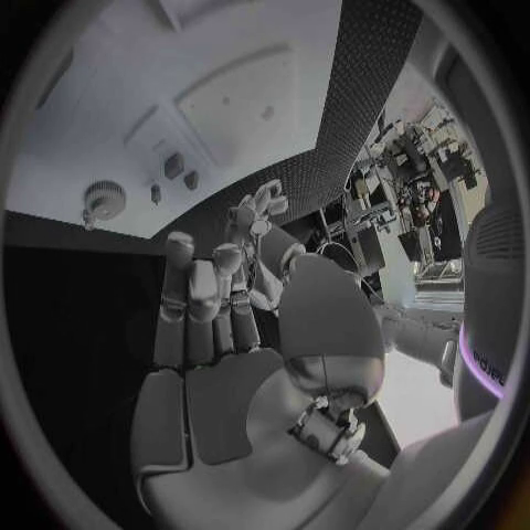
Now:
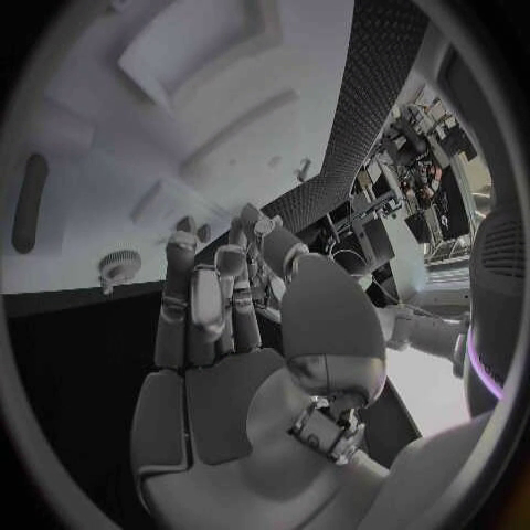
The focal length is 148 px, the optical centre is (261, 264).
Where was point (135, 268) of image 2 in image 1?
[118, 205]
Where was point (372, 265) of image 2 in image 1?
[363, 272]
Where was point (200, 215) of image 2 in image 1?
[190, 155]
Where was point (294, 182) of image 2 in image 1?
[288, 149]
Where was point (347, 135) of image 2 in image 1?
[341, 112]
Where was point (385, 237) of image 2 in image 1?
[378, 248]
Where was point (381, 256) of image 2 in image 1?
[372, 265]
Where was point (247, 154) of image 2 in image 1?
[242, 97]
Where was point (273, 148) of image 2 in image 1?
[267, 98]
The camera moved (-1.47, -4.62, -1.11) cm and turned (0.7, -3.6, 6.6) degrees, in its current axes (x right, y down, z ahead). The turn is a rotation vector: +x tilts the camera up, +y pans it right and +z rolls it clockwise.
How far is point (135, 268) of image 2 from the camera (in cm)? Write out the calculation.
In image 1: (118, 205)
Lens distortion: too large to triangulate
Depth ≈ 16.3 cm
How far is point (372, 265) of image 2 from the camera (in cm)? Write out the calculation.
In image 1: (363, 272)
Lens distortion: too large to triangulate
Depth ≈ 98.6 cm
